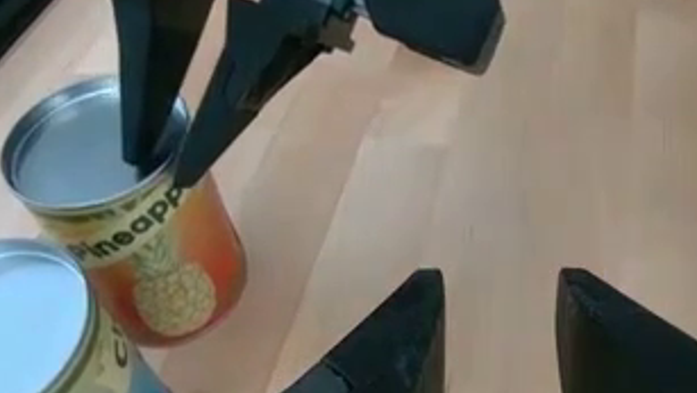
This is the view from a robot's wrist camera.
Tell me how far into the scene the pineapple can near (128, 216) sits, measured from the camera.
26.5 cm
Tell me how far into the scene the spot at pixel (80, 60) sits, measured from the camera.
46.6 cm
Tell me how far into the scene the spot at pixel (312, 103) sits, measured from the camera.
42.0 cm
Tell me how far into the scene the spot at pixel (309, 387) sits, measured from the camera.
7.0 cm
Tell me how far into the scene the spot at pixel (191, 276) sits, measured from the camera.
30.4 cm
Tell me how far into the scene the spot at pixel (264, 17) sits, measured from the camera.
24.5 cm
